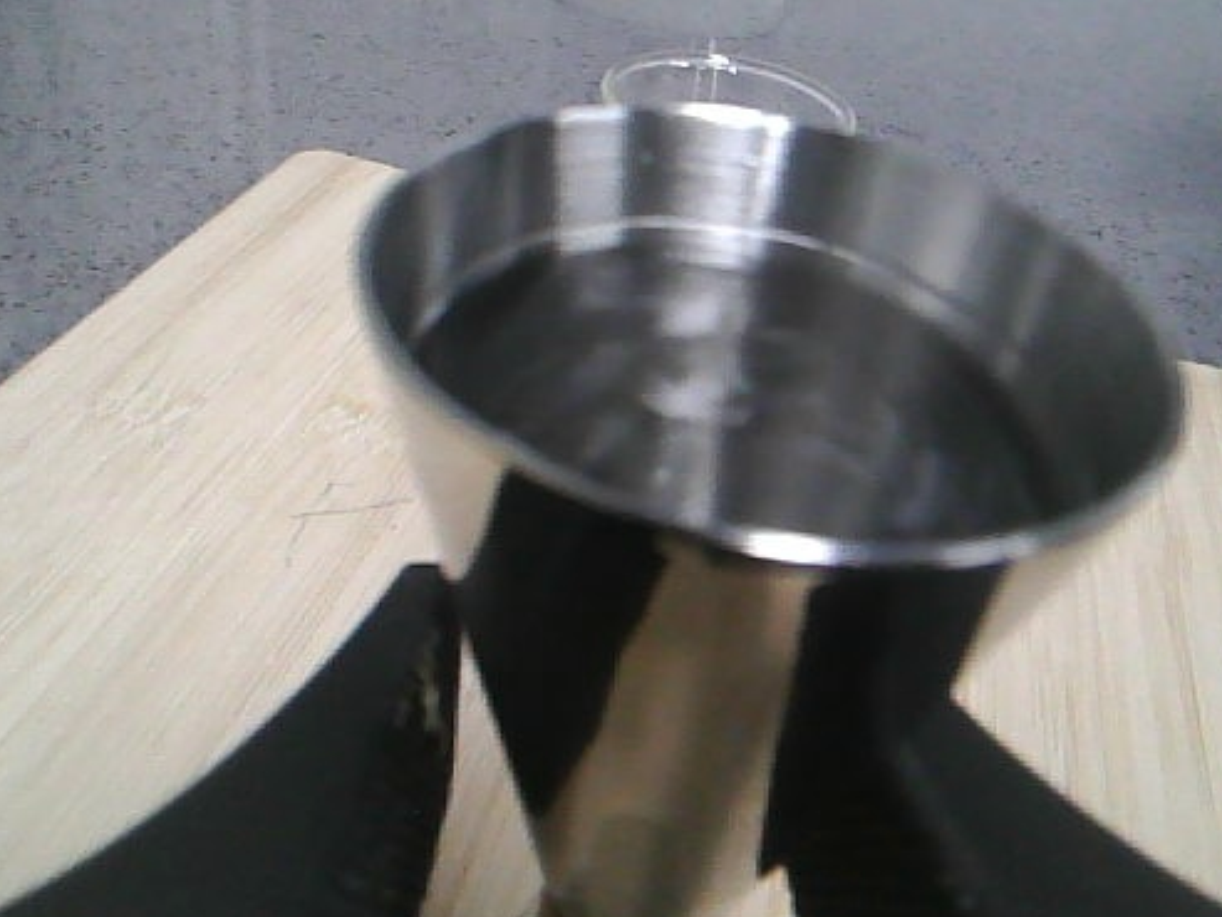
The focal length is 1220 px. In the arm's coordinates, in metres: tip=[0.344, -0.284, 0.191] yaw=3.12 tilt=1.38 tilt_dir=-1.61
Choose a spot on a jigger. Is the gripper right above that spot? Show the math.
Jigger: pixel (762, 397)
Going straight down, the gripper lands at: (619, 652)
Gap right in the image ≈ 0.008 m
Gap up in the image ≈ -0.002 m
Image right, in the arm's axes = (cos(yaw), sin(yaw)) = (cos(3.12), sin(3.12)) = (-1.000, 0.022)
Image up, in the arm's axes = (-sin(yaw), cos(yaw)) = (-0.022, -1.000)
Move = gap right · image right + gap up · image up = 0.008 · (-1.000, 0.022) + (-0.002) · (-0.022, -1.000) = (-0.008, 0.002) m
New position = tip + move = (0.344, -0.284) + (-0.008, 0.002) = (0.336, -0.282) m
Length of the move = √((-0.008)² + 0.002²) = 0.008 m
Lined up (within 0.02 m)? 0.008 < 0.02, so yes
